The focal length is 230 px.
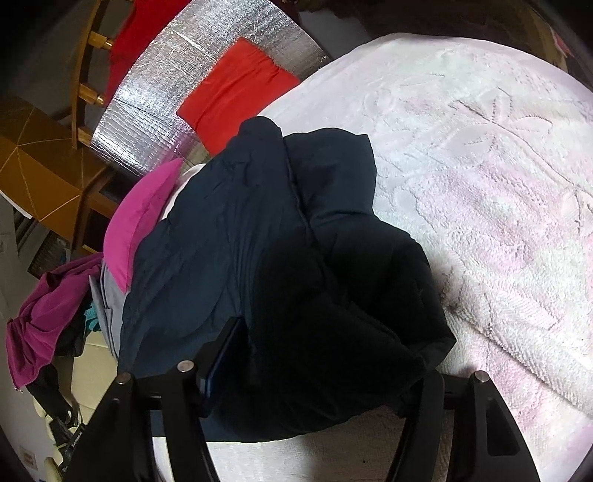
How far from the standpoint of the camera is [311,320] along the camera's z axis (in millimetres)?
89

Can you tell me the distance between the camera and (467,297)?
0.08m

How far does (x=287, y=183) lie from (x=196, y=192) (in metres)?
0.15

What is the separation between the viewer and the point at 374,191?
0.15 meters

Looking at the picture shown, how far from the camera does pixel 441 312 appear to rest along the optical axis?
0.08 metres

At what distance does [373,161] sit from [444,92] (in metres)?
0.12

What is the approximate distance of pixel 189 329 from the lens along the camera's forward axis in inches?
6.49

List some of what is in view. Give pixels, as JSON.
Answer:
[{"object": "white blanket", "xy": [501, 185]}, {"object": "dark navy jacket", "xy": [281, 260]}]

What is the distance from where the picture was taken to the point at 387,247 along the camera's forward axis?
10.4 cm

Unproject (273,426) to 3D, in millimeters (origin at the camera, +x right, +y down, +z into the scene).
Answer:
(-13, 77, 85)

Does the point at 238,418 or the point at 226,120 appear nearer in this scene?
the point at 238,418

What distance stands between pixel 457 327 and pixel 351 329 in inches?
2.03

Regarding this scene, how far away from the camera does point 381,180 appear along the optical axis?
0.15 m

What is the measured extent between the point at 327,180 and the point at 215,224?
0.12 m

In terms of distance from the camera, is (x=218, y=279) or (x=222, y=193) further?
(x=222, y=193)

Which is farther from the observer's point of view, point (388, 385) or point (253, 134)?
point (253, 134)

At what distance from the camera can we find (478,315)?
0.08 metres

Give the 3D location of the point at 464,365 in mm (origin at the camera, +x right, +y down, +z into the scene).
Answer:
(71, 46, 72)
